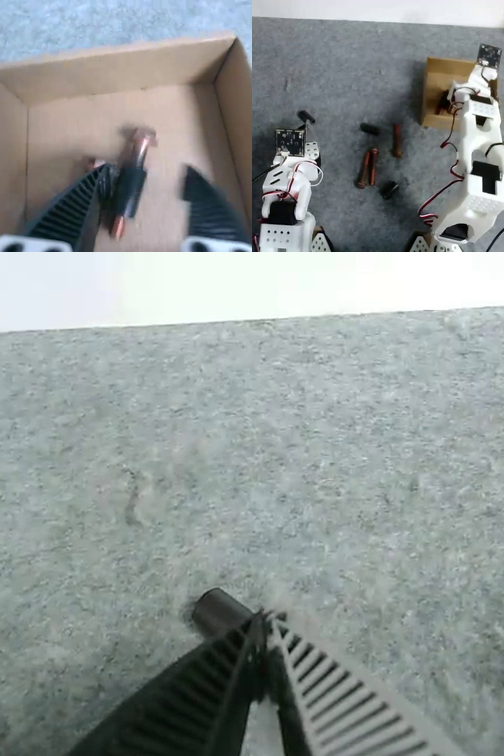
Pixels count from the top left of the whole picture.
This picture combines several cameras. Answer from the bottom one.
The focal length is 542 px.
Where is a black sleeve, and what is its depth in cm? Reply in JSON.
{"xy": [219, 610], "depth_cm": 21.4}
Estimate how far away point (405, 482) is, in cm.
28.1
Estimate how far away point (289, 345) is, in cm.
38.5
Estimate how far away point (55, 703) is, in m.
0.206
